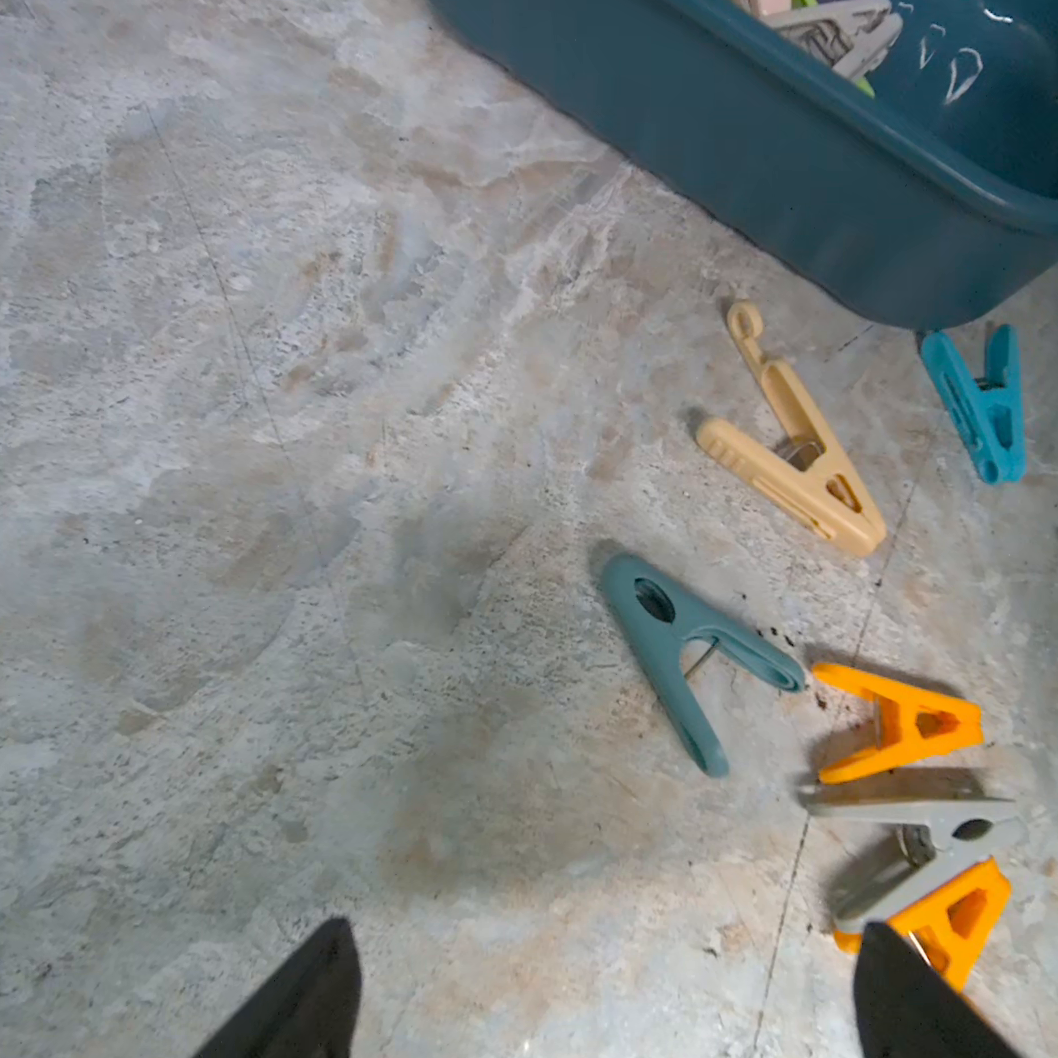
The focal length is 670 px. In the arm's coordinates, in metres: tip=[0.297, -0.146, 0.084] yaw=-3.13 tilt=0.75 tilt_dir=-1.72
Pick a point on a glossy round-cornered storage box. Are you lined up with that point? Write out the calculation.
Glossy round-cornered storage box: pixel (751, 134)
Spot straight below the gripper: (562, 860)
Gap right in the picture ≈ 0.043 m
Gap up in the picture ≈ 0.171 m
Picture right, in the arm's axes = (cos(yaw), sin(yaw)) = (cos(-3.13), sin(-3.13)) = (-1.000, -0.012)
Picture up, in the arm's axes = (-sin(yaw), cos(yaw)) = (0.012, -1.000)
Move = gap right * picture right + gap up * picture up = 0.043 * (-1.000, -0.012) + 0.171 * (0.012, -1.000) = (-0.041, -0.172) m
New position = tip + move = (0.297, -0.146) + (-0.041, -0.172) = (0.256, -0.318) m
Distance to move = sqrt((-0.041)^2 + (-0.172)^2) = 0.177 m
Lined up (within 0.02 m)? 0.177 >= 0.02, so no
